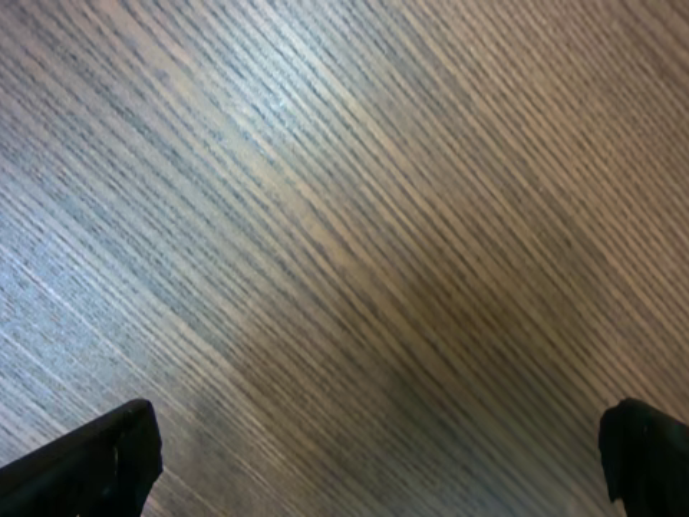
Question: How far away does the surface at (282,187) sit from the point where this was shot?
Answer: 4.7 in

Question: From the camera, how far is the surface at (488,168)?
Answer: 4.6 in

Question: Could you estimate how far the surface at (481,328) is from the camera?
Answer: 4.7 in

Question: Between the surface at (424,88) and the surface at (282,187), what's the distance?
Answer: 1.7 in

Question: In this picture, how far from the camera is the surface at (104,56)?
Answer: 4.7 in

Question: Length of the straight line joining the surface at (520,237) and the surface at (448,474)?
Answer: 2.6 in

Question: What's the depth of the surface at (424,88) in this frame?
Answer: 4.6 in

Question: Work out how far the surface at (520,237) is from the camera's viewpoint.
Answer: 4.6 in

